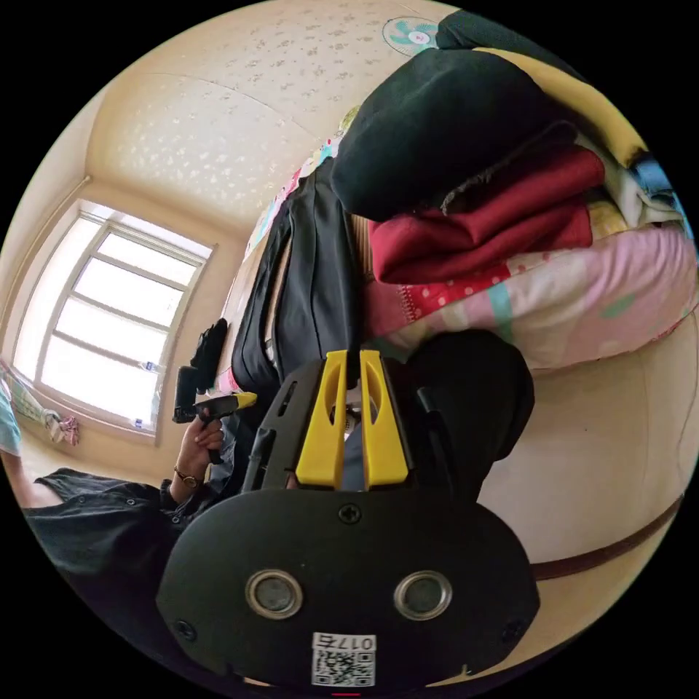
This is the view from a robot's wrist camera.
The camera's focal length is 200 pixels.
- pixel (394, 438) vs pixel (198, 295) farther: pixel (198, 295)
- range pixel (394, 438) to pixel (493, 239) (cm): 16.4
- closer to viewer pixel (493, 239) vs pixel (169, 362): pixel (493, 239)
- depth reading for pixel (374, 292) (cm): 23.3
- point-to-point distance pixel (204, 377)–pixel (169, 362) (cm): 88.1
